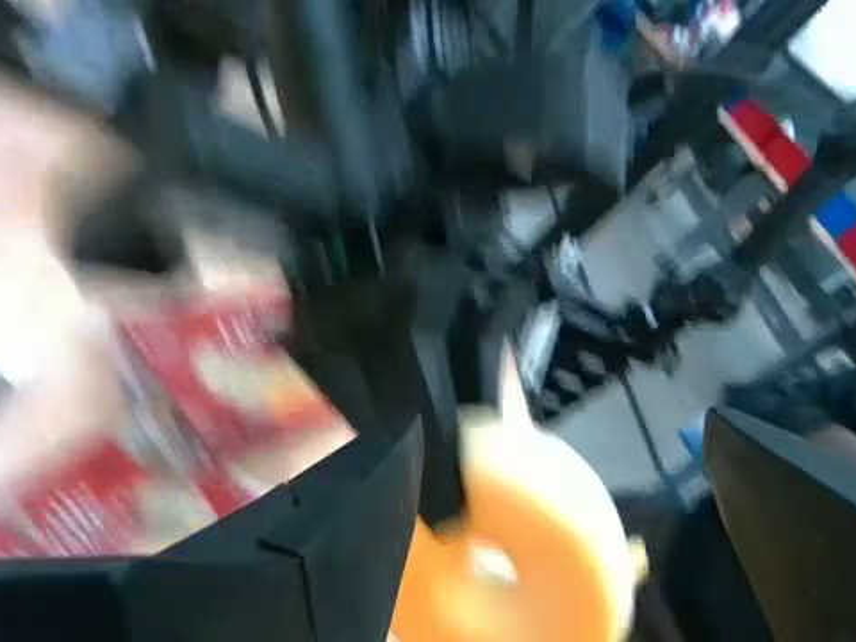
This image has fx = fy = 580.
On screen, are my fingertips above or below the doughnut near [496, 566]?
In the picture, the fingertips are above the doughnut near [496, 566].
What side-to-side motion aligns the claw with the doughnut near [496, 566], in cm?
1.3 cm left to line up with the doughnut near [496, 566].
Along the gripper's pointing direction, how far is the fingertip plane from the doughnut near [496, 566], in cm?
About 3.3 cm along the axis.
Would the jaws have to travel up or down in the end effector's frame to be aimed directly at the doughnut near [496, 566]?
In the gripper's own frame, the vertical direction toward the doughnut near [496, 566] is down.
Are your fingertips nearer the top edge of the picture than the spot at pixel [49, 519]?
Yes.
